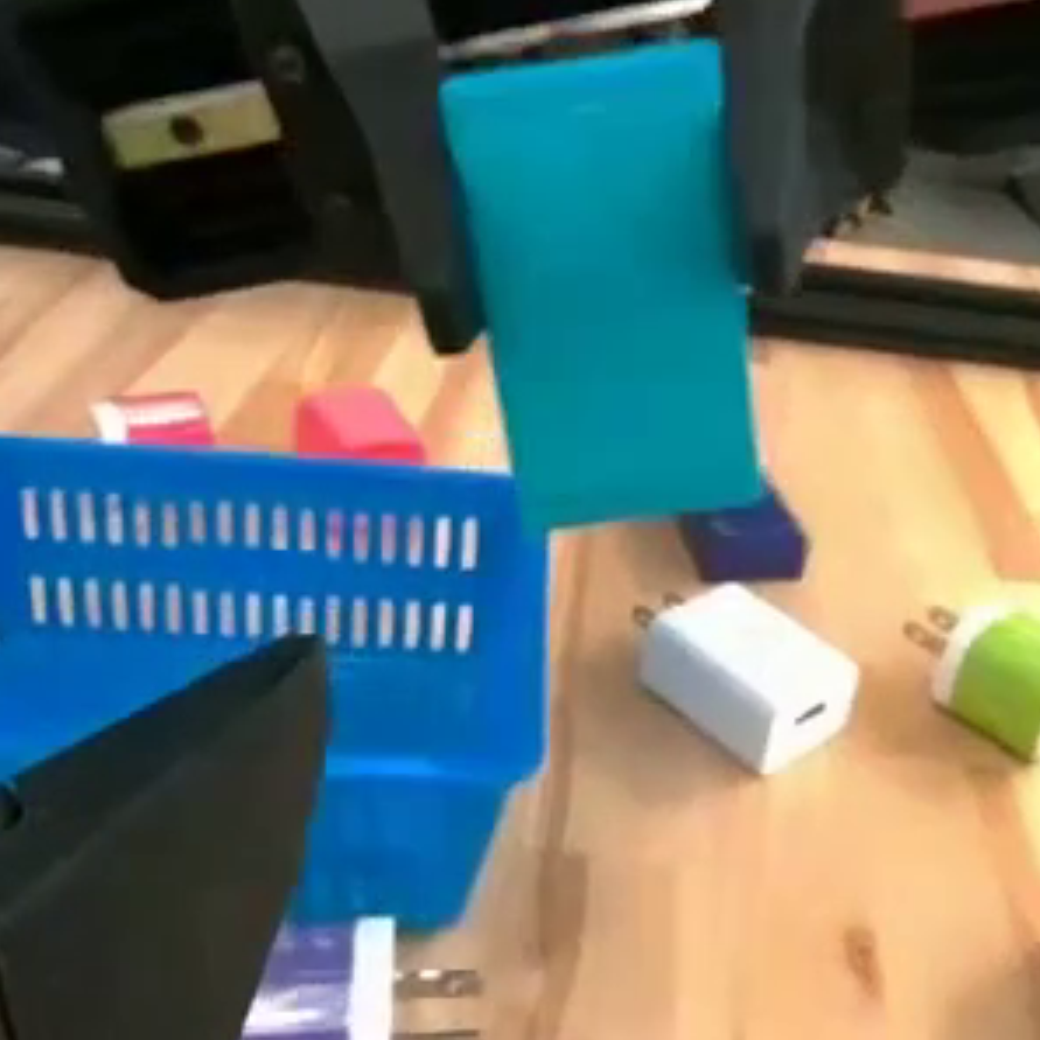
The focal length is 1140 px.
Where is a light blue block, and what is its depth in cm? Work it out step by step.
Location: (590, 138)
Opposite edges: (578, 61), (646, 518)
Span in the image = sqrt((646 - 578)^2 + (518 - 61)^2) = 462 px
Real span ≈ 6.1 cm
Distance = focal length * real span / span in the image = 1140 * 6.1 / 462 = 15.1 cm
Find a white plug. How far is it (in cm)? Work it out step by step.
Location: (740, 667)
Opposite edges: (665, 610), (832, 738)
Span in the image = sqrt((832 - 665)^2 + (738 - 610)^2) = 210 px
Real span ≈ 5.6 cm
Distance = focal length * real span / span in the image = 1140 * 5.6 / 210 = 30.4 cm
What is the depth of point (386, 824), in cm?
21.2
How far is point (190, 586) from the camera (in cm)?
30.1
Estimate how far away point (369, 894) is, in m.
0.227
